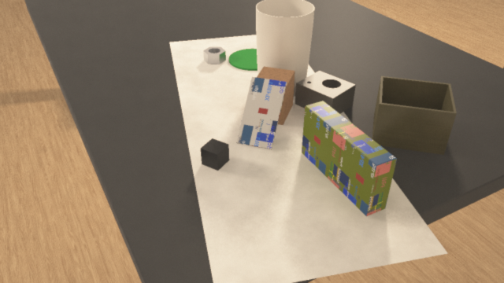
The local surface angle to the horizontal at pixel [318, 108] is 0 deg.
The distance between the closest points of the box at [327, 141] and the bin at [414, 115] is 7 centimetres.
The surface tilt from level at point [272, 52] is 88 deg.
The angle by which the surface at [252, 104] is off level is 43 deg.
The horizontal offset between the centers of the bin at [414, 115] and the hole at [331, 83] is 14 centimetres.
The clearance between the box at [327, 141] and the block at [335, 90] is 8 centimetres.
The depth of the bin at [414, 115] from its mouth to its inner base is 7 centimetres.
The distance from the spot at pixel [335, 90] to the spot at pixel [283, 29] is 13 centimetres.
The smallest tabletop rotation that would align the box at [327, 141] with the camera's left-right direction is 63 deg.
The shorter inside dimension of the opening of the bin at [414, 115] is 8 centimetres.
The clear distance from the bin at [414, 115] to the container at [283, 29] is 13 centimetres.
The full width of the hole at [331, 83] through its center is 3 centimetres.
